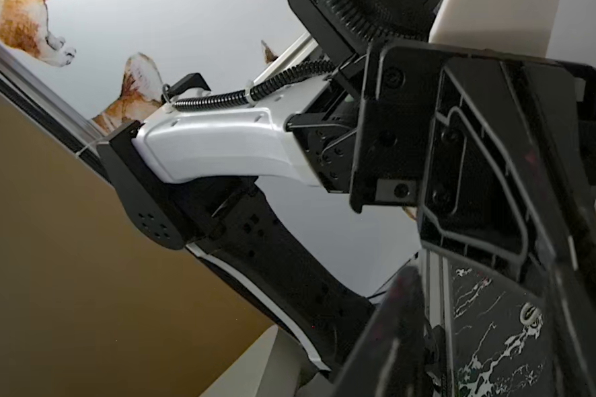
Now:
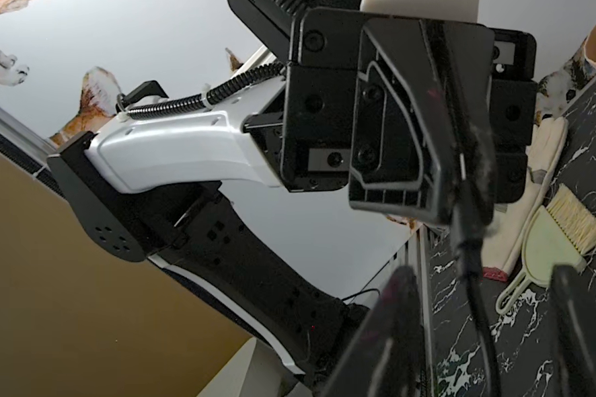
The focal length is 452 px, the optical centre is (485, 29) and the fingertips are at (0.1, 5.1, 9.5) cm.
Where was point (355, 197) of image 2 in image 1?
[427, 237]
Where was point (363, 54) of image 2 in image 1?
[443, 94]
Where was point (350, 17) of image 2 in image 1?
[430, 54]
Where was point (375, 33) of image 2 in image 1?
[457, 76]
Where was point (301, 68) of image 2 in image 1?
[377, 104]
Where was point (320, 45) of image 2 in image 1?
[398, 82]
